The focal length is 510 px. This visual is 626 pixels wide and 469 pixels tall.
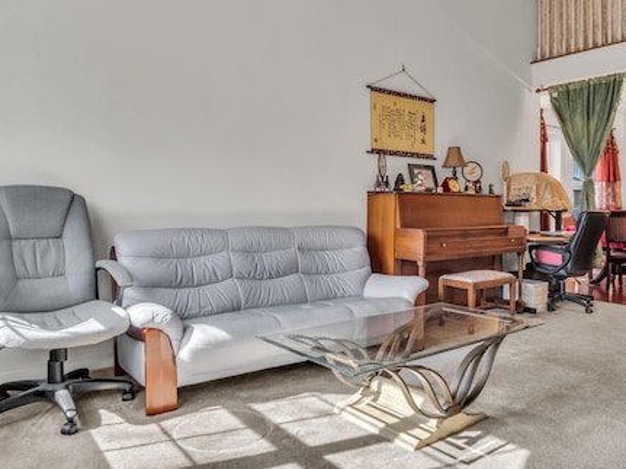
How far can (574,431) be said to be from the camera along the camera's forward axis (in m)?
2.33

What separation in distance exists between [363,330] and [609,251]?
4.77 metres

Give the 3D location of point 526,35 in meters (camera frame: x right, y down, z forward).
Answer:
(2.61, -2.44, 6.05)

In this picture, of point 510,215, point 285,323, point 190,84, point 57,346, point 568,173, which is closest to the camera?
point 57,346

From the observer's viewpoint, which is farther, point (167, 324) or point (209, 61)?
point (209, 61)

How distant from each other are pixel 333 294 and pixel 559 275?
263 cm

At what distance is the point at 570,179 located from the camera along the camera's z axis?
8.50 m

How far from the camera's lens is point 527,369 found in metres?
3.25

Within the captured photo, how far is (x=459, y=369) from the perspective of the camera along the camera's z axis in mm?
2400

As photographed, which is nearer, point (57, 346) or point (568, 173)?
point (57, 346)

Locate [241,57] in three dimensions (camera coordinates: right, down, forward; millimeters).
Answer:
(-535, -1346, 3887)

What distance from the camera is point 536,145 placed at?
6.15 meters

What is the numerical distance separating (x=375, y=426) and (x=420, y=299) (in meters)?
1.45

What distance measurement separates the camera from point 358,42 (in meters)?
4.51

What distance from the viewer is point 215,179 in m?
3.82

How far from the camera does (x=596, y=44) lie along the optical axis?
223 inches

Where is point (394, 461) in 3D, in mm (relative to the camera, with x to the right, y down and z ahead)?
(333, 917, 2115)

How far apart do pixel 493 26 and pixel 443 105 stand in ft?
4.42

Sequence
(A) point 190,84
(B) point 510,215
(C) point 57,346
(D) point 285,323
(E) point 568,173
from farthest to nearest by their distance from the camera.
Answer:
(E) point 568,173, (B) point 510,215, (A) point 190,84, (D) point 285,323, (C) point 57,346

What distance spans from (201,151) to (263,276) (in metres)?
1.02

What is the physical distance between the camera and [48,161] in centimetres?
326

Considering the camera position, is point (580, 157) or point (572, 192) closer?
point (580, 157)

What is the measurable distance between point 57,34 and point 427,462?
3188mm
